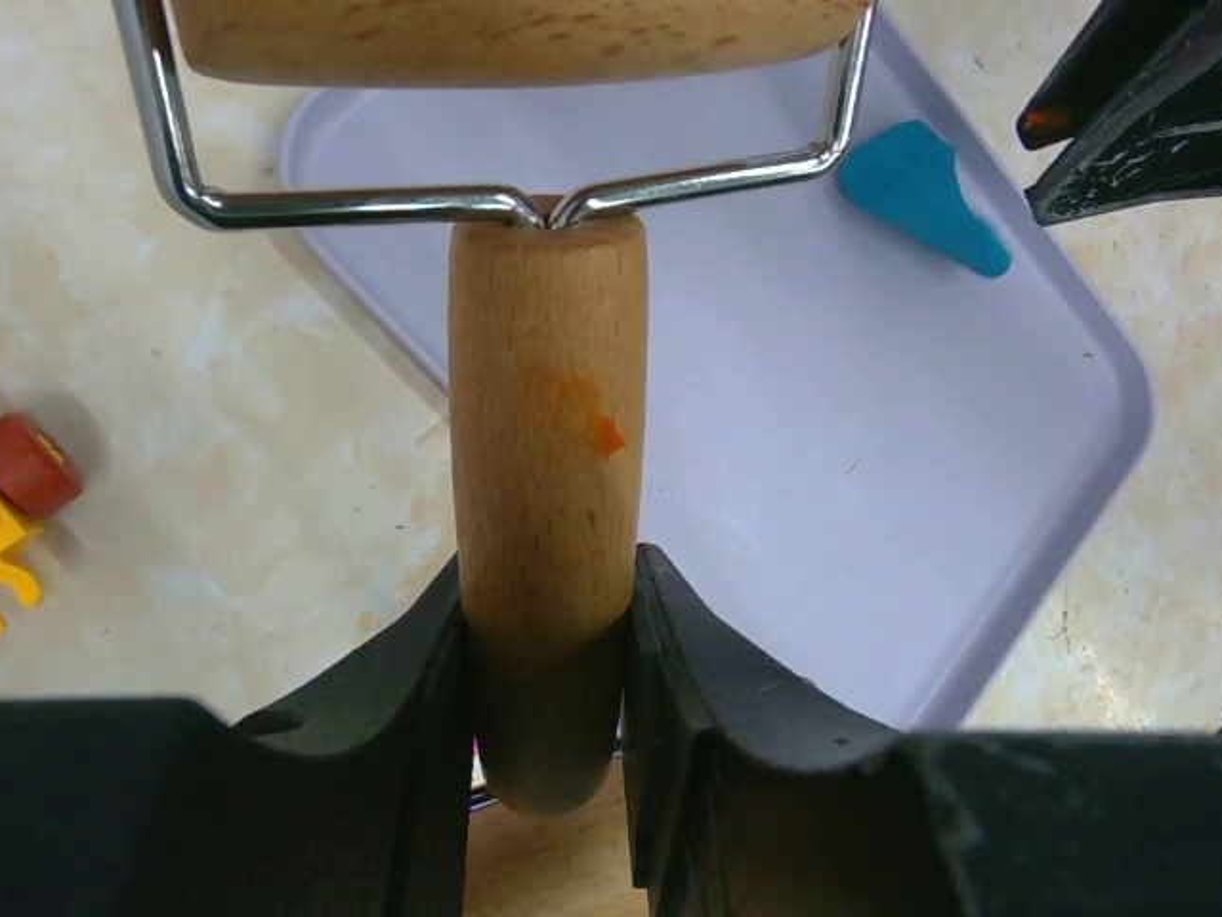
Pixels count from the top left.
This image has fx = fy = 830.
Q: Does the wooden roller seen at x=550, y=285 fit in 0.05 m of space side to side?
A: Yes.
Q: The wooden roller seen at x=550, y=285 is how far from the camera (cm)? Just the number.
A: 9
